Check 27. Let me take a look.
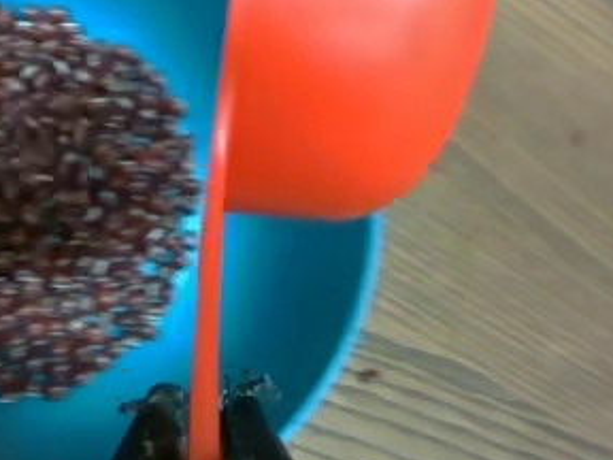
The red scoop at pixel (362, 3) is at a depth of 10 centimeters.
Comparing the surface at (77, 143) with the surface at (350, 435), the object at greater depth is the surface at (350, 435).
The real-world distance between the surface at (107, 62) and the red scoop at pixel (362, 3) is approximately 15 centimeters.
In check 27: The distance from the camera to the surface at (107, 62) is 22 centimeters.
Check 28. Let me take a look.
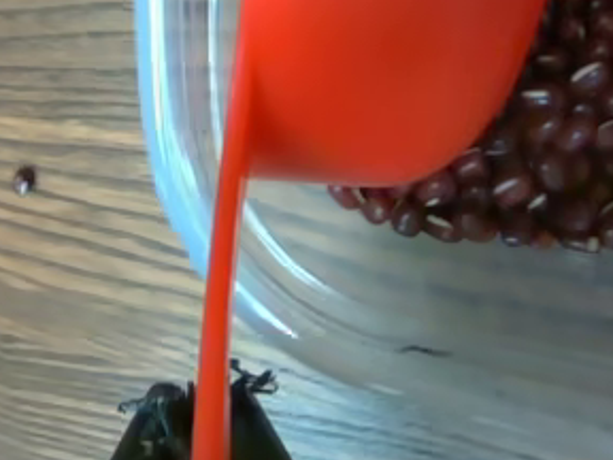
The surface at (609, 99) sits 12 centimeters from the camera.
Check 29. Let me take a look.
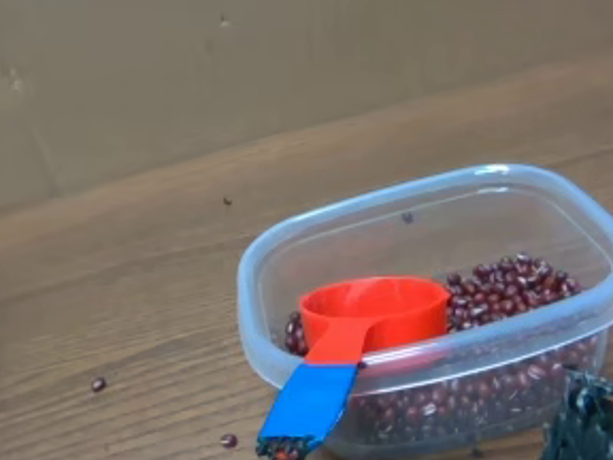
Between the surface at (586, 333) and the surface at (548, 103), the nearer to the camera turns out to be the surface at (586, 333).
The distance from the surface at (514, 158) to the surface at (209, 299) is 24 centimeters.
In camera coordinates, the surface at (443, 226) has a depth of 36 centimeters.
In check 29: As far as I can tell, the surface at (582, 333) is 26 centimeters from the camera.
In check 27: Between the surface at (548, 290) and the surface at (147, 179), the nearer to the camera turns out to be the surface at (147, 179).
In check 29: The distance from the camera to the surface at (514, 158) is 50 centimeters.
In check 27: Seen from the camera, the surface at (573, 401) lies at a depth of 37 centimeters.
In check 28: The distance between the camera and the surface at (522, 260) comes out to 17 centimeters.
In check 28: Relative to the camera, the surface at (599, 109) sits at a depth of 12 centimeters.
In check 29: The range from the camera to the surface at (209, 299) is 44 centimeters.
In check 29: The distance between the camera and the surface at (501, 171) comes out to 35 centimeters.
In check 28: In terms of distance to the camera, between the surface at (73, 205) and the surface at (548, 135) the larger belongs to the surface at (73, 205).
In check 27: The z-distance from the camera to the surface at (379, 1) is 10 centimeters.
